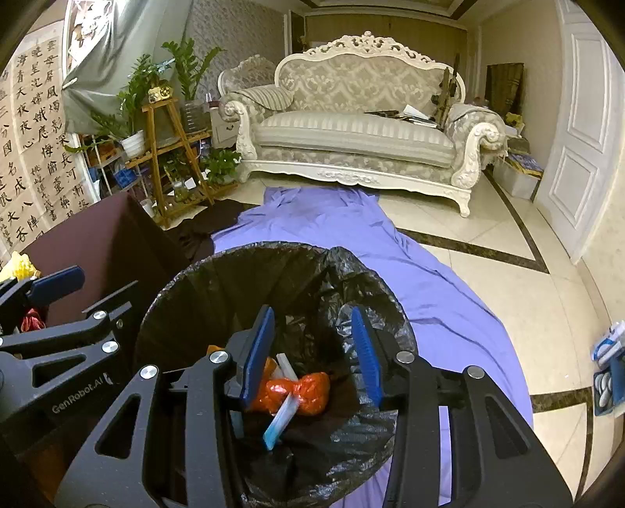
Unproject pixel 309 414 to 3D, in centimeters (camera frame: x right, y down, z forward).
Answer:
(-0.5, 17.1, 21.4)

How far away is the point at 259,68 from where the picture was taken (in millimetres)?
2756

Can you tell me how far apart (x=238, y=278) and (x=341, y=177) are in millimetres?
1302

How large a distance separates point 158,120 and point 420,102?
5.956ft

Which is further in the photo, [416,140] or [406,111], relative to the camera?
[406,111]

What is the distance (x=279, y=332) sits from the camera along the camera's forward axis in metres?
0.335

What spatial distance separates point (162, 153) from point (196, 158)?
0.224m

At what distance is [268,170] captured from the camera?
1.577 meters

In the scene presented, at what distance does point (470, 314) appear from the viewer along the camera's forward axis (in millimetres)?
790

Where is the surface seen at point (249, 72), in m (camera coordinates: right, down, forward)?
(-0.889, -2.508, 2.576)

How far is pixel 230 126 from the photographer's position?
2.283 m

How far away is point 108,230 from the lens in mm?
215

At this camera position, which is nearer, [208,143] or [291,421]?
[291,421]

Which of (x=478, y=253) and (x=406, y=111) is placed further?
(x=406, y=111)

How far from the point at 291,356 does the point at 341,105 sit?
189.9 centimetres

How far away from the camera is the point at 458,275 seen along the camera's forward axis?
0.965 meters

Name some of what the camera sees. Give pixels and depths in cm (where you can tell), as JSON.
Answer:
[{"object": "white-and-teal tube", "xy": [279, 422]}, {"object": "orange bag", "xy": [308, 392], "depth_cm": 22.4}]

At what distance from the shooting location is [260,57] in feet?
9.141
